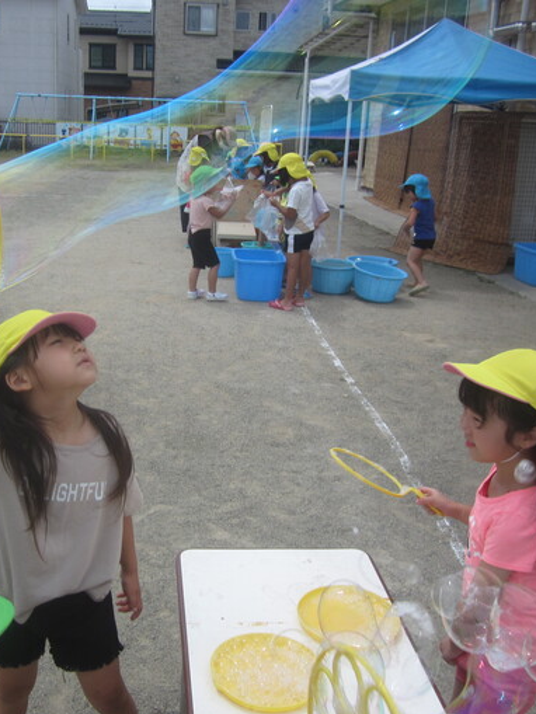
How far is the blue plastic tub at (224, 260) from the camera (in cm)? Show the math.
Edges: (224, 246), (226, 278)
Real size ≈ 40.9 cm
Size in the image = √((226 - 224)² + (278 - 246)²) = 32 px
Focal length ≈ 730 px
Depth = focal length · real size / size in the image = 730 · 40.9 / 32 = 933.0 cm
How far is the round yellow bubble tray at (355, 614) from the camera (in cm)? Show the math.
Edges: (297, 616), (399, 620)
Real size ≈ 25.3 cm
Size in the image = √((399 - 297)² + (620 - 616)²) = 102 px
Depth = focal length · real size / size in the image = 730 · 25.3 / 102 = 181.1 cm
